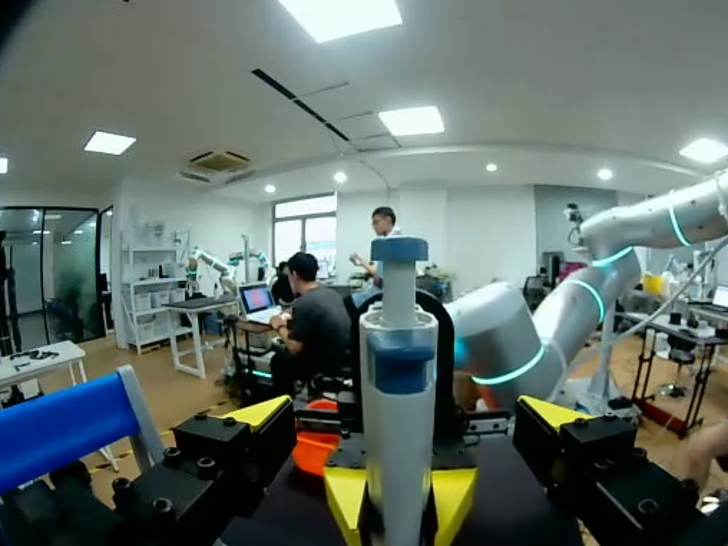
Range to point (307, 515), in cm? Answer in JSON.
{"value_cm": 36}

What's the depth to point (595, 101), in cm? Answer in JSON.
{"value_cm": 185}

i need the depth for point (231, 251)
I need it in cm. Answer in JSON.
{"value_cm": 563}

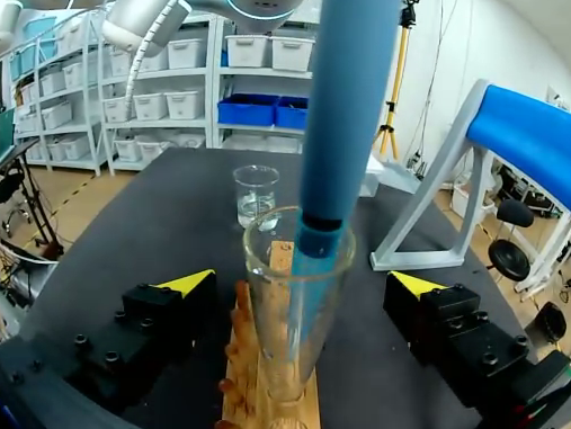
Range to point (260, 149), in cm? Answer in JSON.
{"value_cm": 194}

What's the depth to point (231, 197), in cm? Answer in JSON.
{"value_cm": 43}

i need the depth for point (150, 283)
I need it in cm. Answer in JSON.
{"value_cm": 26}

